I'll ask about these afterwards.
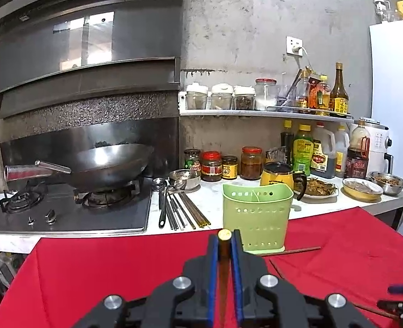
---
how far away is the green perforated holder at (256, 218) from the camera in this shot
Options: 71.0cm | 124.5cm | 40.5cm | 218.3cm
40.5cm
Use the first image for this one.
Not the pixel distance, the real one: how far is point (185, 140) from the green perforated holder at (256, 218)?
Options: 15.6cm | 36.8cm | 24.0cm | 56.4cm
56.4cm
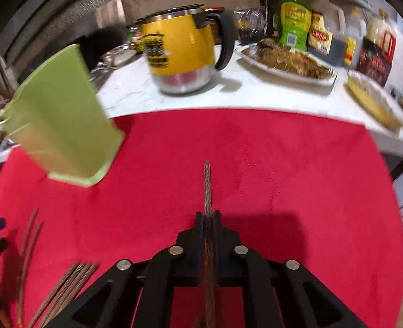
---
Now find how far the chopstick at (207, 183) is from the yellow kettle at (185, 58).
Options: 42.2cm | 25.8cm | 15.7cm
15.7cm
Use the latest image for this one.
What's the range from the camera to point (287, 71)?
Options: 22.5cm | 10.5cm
22.5cm
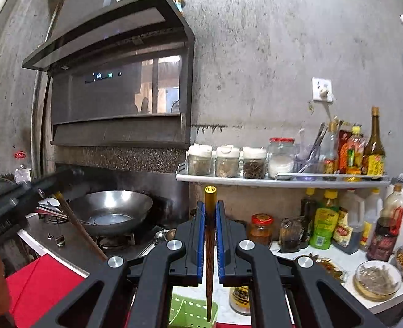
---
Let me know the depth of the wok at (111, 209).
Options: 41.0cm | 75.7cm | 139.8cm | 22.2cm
75.7cm
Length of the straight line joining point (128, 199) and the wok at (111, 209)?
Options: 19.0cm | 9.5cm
9.5cm
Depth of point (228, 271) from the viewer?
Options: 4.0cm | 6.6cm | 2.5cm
6.6cm
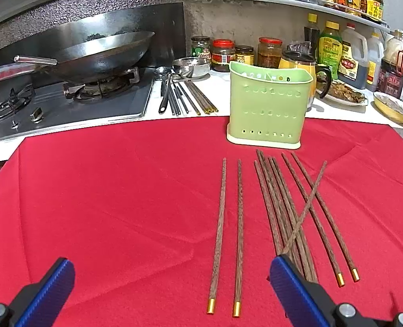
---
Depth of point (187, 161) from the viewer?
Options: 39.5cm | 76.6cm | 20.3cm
39.5cm
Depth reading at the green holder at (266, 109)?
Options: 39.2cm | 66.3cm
39.2cm
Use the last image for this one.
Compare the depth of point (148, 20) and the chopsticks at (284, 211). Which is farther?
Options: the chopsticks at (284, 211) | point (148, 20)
point (148, 20)
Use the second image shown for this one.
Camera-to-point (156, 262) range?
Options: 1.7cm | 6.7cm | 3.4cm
6.7cm
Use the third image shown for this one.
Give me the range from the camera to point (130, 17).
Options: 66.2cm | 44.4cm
44.4cm
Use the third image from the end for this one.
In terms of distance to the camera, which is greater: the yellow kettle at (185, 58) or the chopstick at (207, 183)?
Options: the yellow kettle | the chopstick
the yellow kettle
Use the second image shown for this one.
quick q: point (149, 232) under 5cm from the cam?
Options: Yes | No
No
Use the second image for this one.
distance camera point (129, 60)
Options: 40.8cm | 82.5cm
40.8cm
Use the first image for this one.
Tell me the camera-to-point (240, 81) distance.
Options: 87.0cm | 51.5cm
87.0cm
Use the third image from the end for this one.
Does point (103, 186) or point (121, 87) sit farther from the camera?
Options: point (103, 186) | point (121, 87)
point (121, 87)
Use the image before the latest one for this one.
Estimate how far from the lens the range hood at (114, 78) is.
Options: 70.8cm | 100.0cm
70.8cm
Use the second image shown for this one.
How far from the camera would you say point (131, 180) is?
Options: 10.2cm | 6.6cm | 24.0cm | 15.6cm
15.6cm
